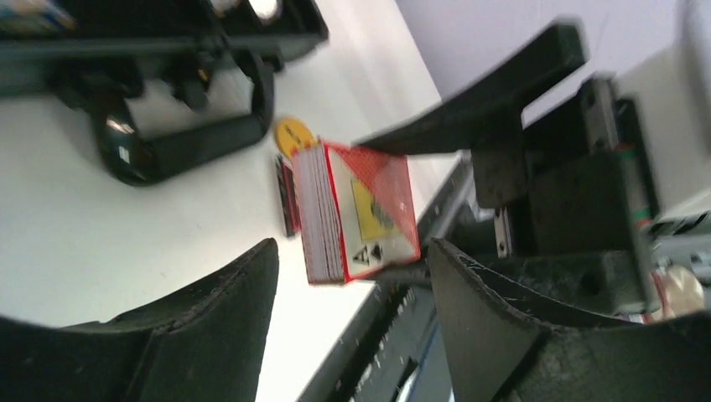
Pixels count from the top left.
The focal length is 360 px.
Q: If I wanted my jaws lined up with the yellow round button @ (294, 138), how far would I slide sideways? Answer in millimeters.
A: left by 55
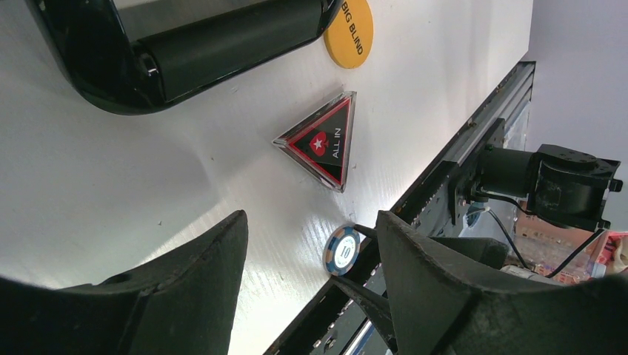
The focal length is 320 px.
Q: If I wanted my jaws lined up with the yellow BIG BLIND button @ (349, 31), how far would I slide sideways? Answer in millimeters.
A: right by 24
